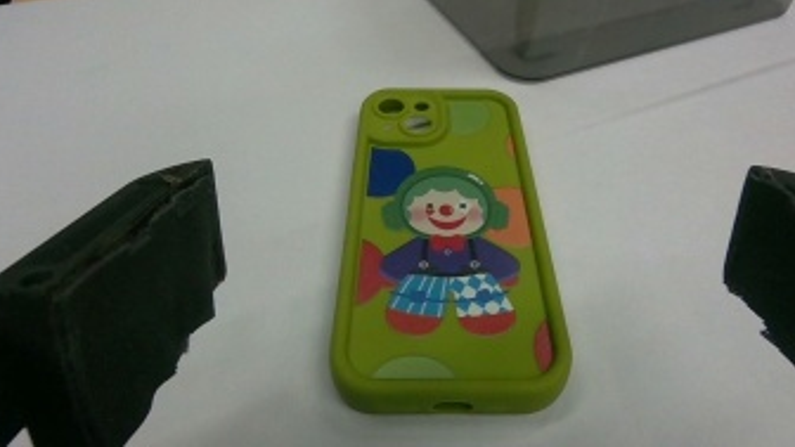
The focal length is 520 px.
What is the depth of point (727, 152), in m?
0.247
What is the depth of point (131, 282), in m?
0.065
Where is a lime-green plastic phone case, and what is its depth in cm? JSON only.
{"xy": [448, 334], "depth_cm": 16.5}
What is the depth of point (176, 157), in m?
0.239
